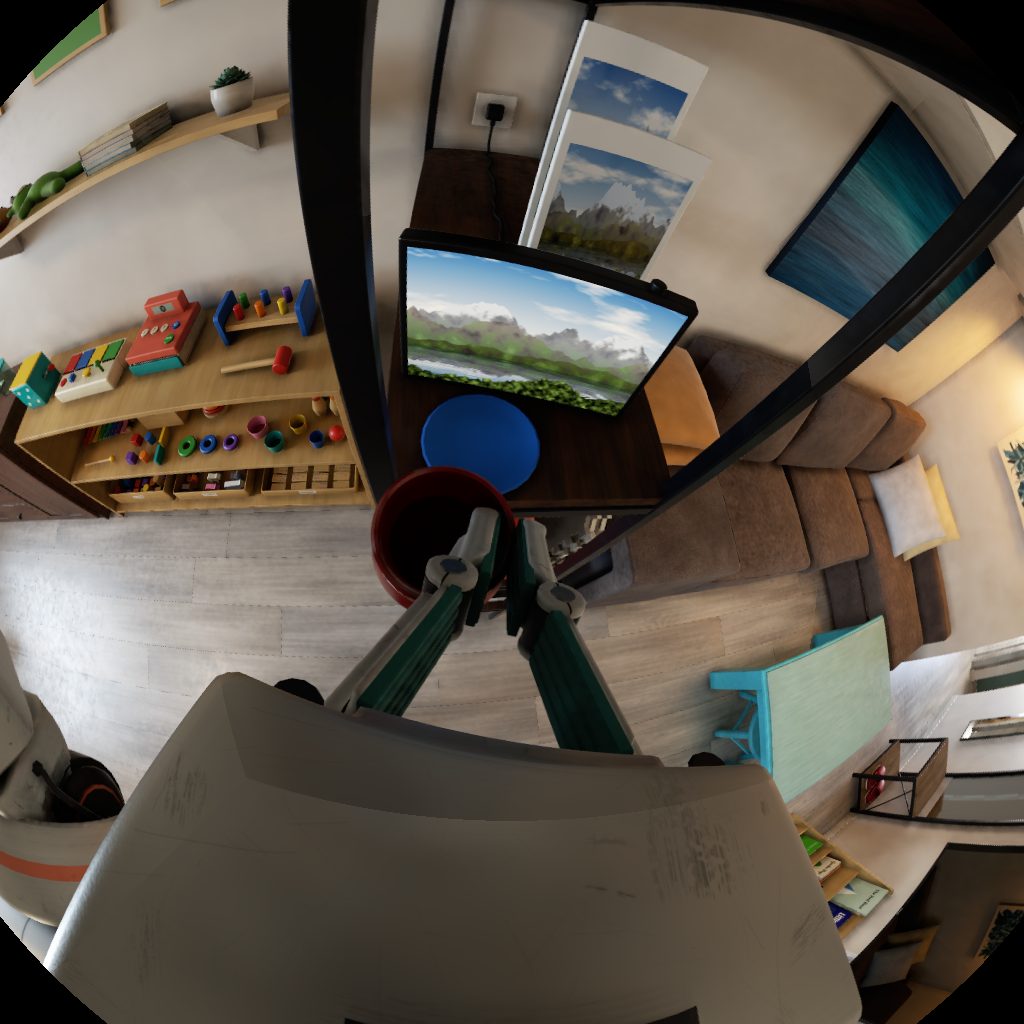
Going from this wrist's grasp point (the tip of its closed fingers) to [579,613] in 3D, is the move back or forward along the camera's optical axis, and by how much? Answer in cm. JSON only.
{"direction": "back", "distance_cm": 5.0}

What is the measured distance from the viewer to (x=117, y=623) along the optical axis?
1.065 meters

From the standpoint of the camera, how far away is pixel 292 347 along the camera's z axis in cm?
83.3

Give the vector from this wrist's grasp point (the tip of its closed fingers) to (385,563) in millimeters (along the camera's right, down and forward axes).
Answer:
(-52, 5, -4)

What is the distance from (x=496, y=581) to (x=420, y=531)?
7.9cm

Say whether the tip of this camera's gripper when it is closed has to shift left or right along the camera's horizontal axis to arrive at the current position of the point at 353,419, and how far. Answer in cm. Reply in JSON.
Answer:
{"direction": "left", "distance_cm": 7.4}

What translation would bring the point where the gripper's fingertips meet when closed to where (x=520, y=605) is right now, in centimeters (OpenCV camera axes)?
(0.7, 1.4, -3.9)

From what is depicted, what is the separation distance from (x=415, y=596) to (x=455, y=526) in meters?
0.079

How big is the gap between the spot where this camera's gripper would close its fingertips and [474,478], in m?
0.036

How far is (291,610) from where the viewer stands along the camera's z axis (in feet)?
4.274

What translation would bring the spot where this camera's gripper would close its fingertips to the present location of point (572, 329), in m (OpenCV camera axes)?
(0.048, -0.152, 0.094)

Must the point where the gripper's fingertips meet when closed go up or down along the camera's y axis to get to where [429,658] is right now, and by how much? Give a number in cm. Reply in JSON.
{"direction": "down", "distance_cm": 2.3}

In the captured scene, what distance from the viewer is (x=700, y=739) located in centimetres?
141.1

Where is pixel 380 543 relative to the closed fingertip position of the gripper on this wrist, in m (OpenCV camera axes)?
(-0.055, -0.004, -0.002)

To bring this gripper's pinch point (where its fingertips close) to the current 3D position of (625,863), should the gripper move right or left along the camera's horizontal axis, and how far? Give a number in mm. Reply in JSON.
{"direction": "right", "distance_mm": 18}

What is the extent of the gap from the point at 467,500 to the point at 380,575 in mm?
63

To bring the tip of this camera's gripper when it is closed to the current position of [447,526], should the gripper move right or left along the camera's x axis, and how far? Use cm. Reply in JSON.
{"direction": "left", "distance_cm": 3.4}

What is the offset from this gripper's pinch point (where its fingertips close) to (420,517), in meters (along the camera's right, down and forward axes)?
(-0.049, -0.015, 0.050)

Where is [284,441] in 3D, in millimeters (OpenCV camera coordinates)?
(-731, -227, 1106)

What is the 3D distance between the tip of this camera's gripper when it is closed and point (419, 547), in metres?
0.071
